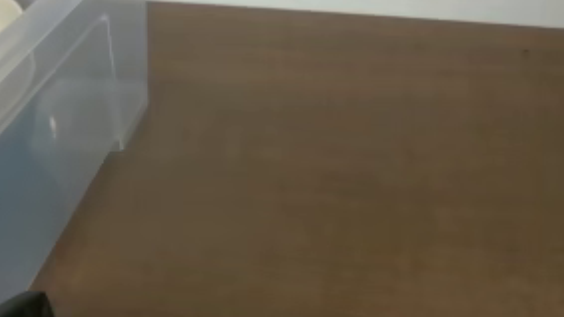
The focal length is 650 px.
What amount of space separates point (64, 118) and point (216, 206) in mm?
97

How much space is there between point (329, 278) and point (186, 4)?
1.242 ft

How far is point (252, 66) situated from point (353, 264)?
230 mm

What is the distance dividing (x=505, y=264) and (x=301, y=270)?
0.108m

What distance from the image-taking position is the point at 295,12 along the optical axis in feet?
2.024

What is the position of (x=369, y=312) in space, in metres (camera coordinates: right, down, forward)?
(0.044, 0.074, 0.319)

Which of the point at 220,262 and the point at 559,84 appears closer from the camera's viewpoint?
the point at 220,262

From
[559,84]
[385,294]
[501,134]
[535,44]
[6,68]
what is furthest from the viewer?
[535,44]

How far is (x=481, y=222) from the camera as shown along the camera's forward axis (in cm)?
36.7

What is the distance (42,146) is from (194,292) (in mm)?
100

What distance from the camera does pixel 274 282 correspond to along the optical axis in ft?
1.105

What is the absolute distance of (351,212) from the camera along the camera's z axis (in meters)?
0.379

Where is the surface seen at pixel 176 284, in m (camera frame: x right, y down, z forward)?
(-0.050, 0.061, 0.339)

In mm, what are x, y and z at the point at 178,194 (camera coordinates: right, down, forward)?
(-59, 20, 396)

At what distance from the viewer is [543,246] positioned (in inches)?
13.78

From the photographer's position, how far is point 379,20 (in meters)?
0.599

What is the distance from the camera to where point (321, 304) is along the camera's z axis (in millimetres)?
325

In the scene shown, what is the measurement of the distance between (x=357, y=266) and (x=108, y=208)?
147mm

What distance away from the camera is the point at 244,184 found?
15.88 inches

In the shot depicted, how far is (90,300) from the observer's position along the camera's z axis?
333 mm

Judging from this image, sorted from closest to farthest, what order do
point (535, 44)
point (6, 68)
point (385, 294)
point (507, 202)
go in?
point (6, 68) < point (385, 294) < point (507, 202) < point (535, 44)

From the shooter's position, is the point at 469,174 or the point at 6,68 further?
the point at 469,174
